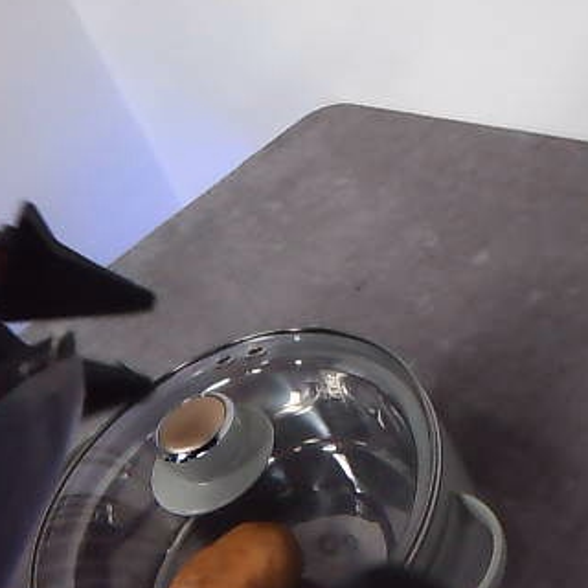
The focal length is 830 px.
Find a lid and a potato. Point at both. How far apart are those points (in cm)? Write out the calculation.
Lid: at (305, 430), depth ≈ 55.3 cm
Potato: at (239, 583), depth ≈ 45.6 cm
Difference across the image ≈ 6.2 cm
Depth difference = 55.3 - 45.6 = 9.7 cm
Total distance = √(difference across the image² + depth difference²) = √(6.2² + 9.7²) = 11.5 cm
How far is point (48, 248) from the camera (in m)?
0.426
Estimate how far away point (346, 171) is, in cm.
99.0
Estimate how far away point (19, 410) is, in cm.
10.3
